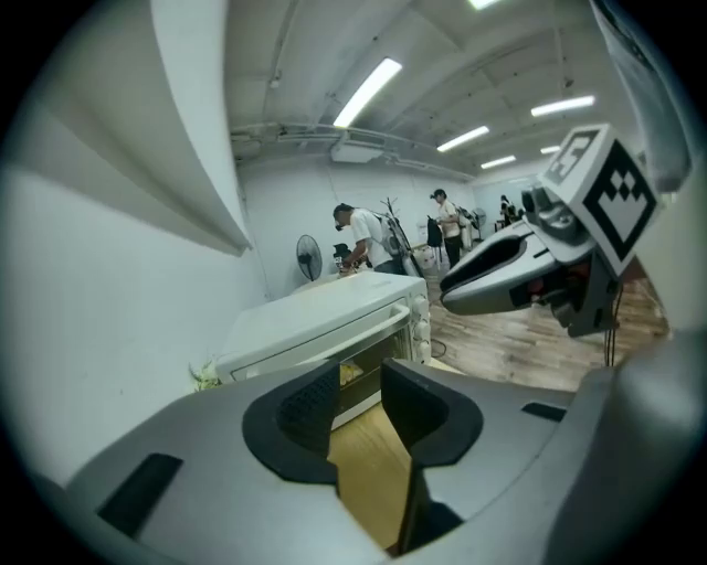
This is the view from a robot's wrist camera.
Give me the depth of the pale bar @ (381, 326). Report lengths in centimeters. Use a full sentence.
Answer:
The range from the camera to the pale bar @ (381, 326) is 25.9 cm.
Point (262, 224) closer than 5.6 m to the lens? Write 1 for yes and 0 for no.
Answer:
1
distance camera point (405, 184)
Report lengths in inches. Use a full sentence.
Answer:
Point (405, 184) appears at a camera distance of 153.7 in.
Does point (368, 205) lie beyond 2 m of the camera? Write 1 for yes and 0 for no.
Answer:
1
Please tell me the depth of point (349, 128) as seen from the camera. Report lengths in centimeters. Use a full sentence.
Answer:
Seen from the camera, point (349, 128) lies at a depth of 223.0 cm.
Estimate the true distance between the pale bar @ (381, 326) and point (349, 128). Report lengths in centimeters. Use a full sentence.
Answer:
Measured in 3D, the distance from the pale bar @ (381, 326) to point (349, 128) is 329.7 cm.
